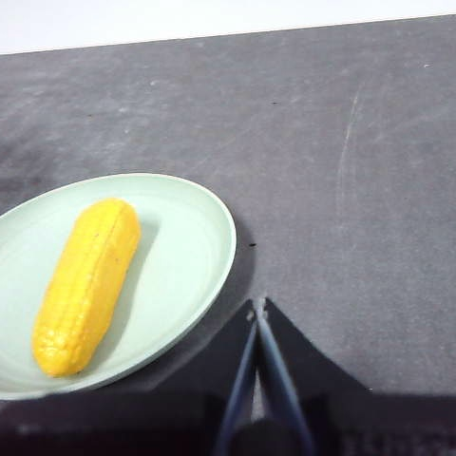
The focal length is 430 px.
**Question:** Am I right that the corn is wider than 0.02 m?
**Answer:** yes

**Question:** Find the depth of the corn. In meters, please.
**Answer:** 0.233 m

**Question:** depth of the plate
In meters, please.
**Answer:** 0.310 m

